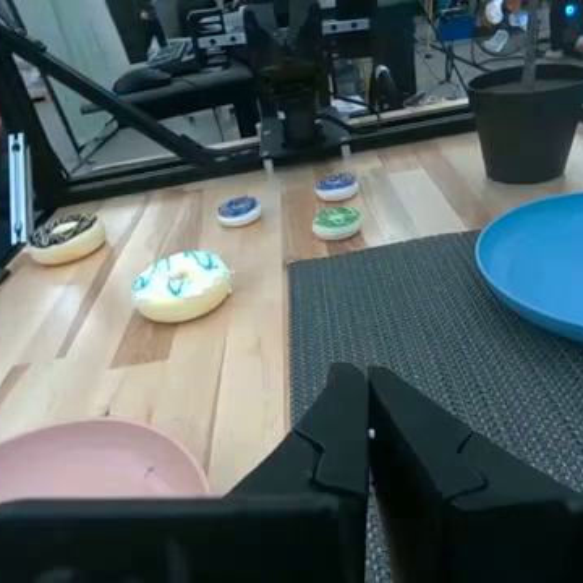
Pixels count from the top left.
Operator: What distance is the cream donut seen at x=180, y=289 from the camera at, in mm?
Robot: about 423 millimeters
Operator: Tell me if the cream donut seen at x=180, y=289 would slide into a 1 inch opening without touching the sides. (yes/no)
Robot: no
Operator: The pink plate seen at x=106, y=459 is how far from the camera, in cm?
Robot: about 30.1 centimeters
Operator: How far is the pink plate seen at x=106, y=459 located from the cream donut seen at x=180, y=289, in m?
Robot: about 0.157 meters
